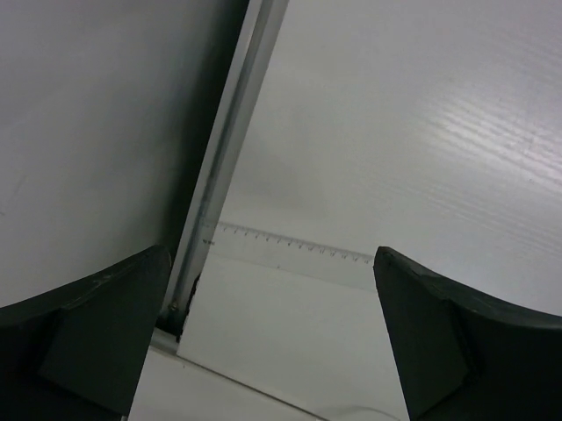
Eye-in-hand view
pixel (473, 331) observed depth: 72 millimeters
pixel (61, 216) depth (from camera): 260 millimeters
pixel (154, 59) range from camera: 282 millimeters
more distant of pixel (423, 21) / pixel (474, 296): Pixel (423, 21)
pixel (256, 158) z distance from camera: 287 millimeters
